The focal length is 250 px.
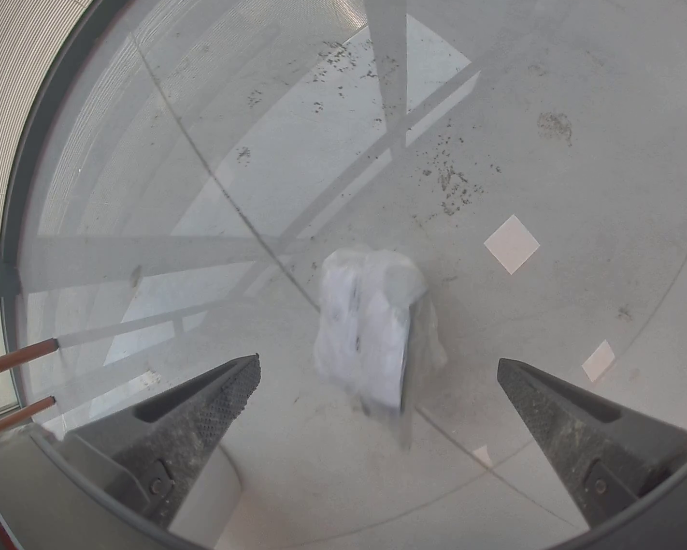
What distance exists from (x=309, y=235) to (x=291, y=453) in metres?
0.230

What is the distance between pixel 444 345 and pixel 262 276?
0.166 metres

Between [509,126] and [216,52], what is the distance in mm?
319

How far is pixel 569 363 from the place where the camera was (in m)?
0.167

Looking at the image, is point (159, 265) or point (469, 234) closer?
point (469, 234)

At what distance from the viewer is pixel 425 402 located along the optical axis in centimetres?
20.3

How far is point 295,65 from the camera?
189 mm

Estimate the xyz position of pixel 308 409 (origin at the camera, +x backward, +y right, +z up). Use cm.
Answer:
(-23.0, -3.6, -12.8)

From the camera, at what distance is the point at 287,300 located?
8.62 inches

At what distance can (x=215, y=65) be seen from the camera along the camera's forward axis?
0.677 ft

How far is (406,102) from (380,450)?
31.8cm

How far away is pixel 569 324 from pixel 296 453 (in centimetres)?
29.6

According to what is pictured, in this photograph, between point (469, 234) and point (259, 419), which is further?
point (259, 419)

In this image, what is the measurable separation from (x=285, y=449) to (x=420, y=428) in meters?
0.143

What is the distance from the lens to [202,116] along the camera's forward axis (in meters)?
0.216

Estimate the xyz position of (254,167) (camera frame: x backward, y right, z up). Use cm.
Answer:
(-21.0, -8.3, 9.4)

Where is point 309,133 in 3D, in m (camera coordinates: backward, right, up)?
(-0.195, -0.032, 0.119)

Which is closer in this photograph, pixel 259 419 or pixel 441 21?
pixel 441 21

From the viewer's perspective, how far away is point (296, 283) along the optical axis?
21.5cm

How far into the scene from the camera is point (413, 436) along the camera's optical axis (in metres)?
0.210

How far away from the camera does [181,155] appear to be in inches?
8.93
